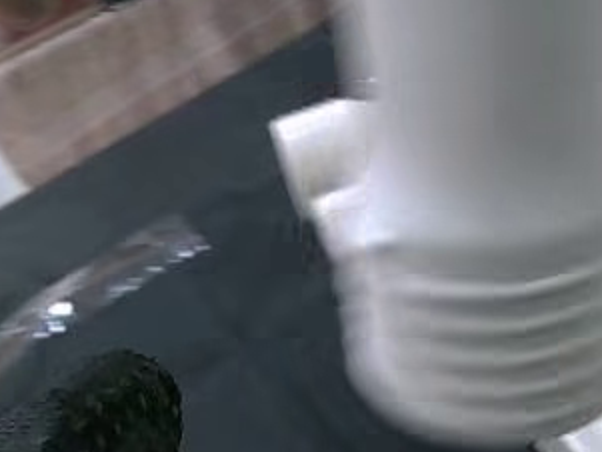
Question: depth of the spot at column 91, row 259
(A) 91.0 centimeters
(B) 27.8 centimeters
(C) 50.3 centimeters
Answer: (C)

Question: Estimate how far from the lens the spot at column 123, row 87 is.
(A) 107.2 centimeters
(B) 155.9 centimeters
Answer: (A)

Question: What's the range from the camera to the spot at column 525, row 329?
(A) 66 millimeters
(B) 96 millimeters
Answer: (B)

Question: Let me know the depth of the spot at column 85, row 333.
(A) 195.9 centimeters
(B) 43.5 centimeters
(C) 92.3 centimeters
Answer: (B)

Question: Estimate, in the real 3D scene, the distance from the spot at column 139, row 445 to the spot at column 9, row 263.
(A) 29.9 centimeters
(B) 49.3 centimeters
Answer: (B)

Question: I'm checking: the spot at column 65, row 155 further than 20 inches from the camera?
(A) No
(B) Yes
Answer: (B)

